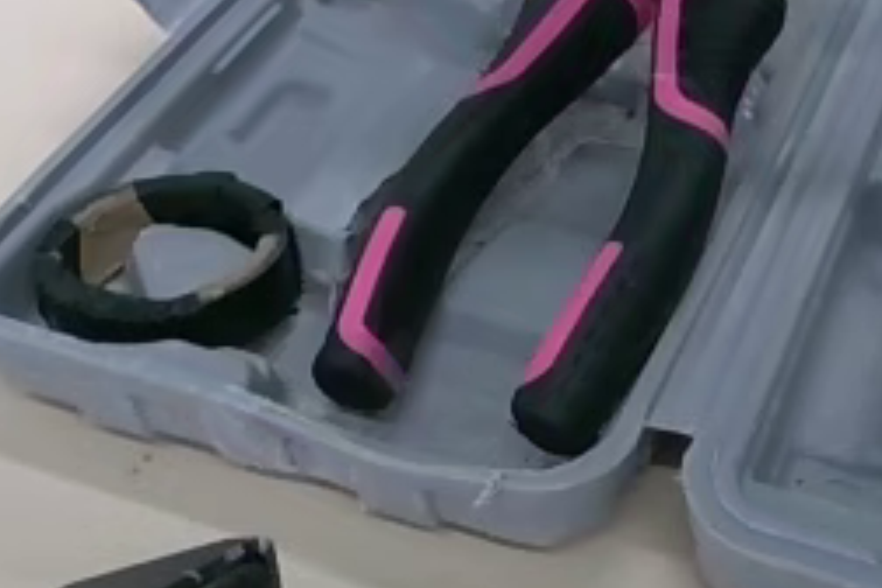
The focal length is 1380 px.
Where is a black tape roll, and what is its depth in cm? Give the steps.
Location: (82, 253)
Endpoints: (33, 259), (295, 259)
Span in the image = 295 − 33 = 262 px
Physical span ≈ 4.6 cm
Depth = focal length × physical span ÷ span in the image = 1380 × 4.6 ÷ 262 = 24.2 cm
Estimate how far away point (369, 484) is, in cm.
20.8
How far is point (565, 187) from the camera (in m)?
0.259
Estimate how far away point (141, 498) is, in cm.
22.3
